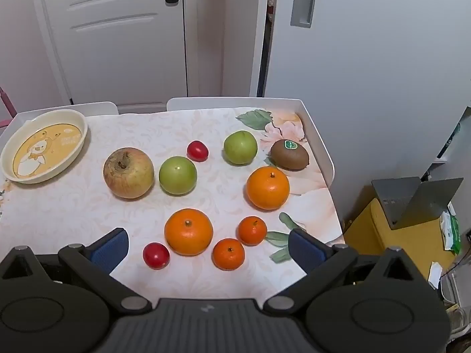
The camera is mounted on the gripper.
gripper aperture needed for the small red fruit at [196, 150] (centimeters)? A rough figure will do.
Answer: 3 centimeters
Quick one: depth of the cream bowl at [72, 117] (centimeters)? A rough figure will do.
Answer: 46 centimeters
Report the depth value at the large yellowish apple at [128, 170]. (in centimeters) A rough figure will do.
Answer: 32 centimeters
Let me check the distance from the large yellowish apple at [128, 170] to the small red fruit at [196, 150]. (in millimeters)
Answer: 120 millimeters
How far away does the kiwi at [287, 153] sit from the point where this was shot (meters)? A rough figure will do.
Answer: 0.37 meters
